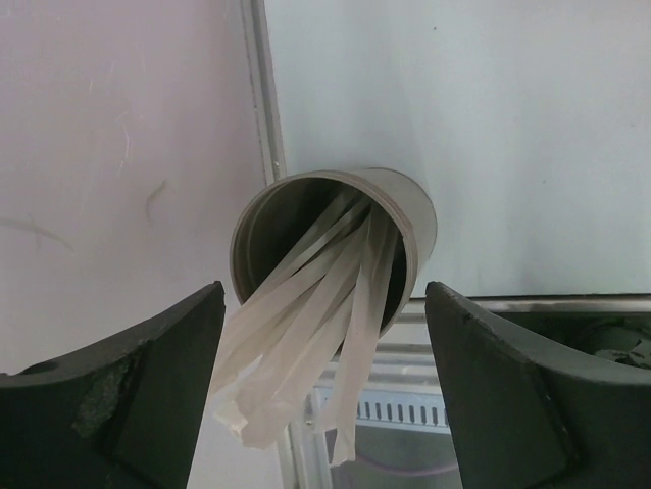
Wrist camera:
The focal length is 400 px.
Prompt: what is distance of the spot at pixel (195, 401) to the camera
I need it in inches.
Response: 4.6 in.

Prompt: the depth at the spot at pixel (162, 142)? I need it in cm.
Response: 29.9 cm.

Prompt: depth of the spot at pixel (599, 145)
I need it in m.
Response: 0.288 m.

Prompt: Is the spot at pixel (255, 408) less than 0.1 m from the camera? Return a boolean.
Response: False

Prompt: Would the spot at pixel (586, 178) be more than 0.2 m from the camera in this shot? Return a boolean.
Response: True

